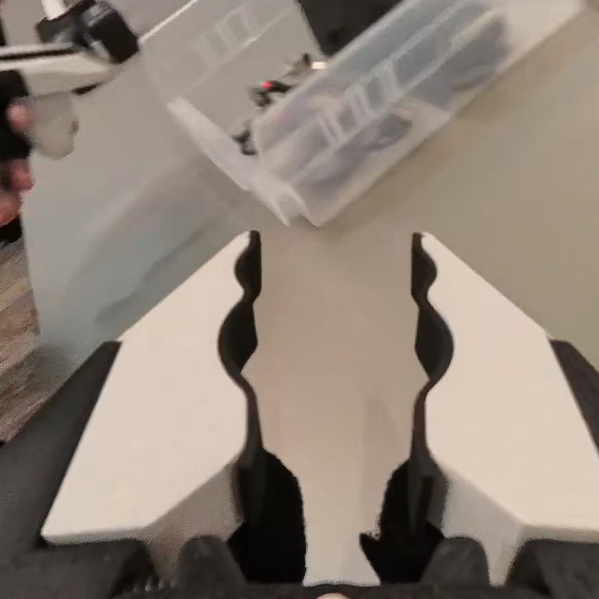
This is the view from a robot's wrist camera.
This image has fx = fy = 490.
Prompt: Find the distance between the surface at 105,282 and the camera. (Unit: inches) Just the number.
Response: 16.8

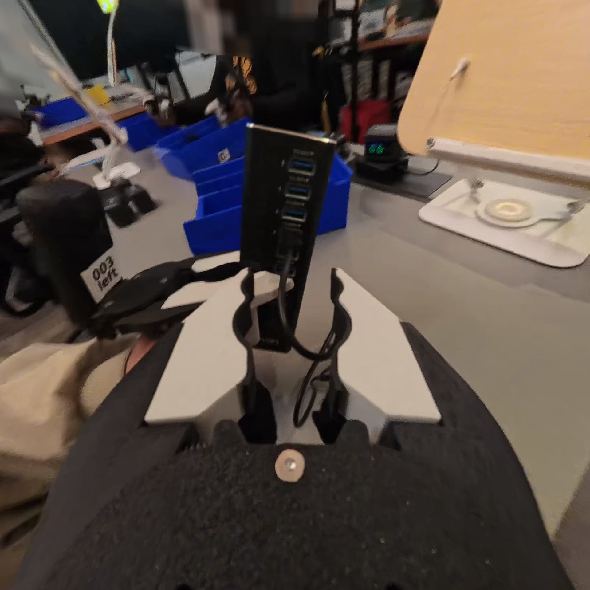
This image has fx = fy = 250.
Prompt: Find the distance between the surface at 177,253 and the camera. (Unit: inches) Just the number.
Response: 20.7

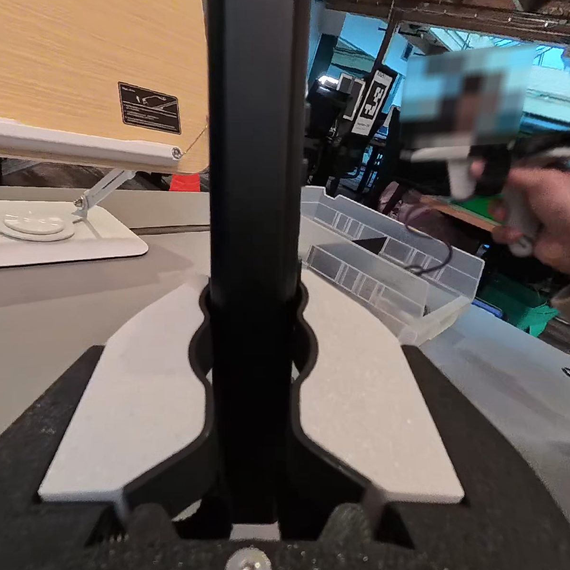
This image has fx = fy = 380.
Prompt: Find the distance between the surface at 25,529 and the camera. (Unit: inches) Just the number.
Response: 2.0

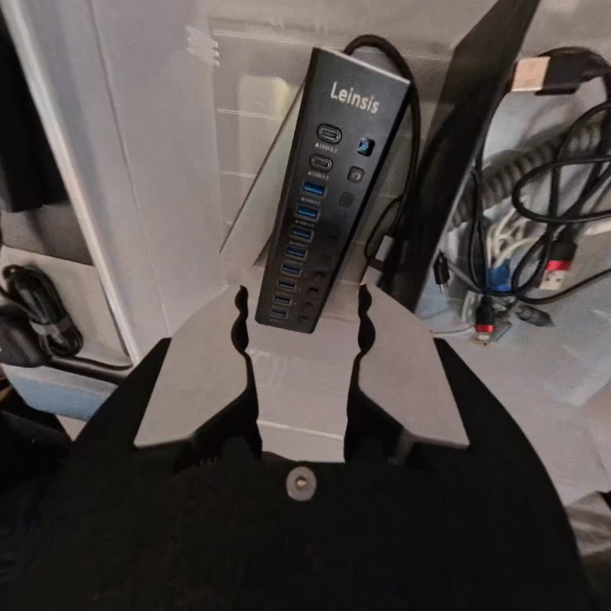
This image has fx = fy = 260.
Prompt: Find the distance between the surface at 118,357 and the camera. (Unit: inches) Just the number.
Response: 11.9

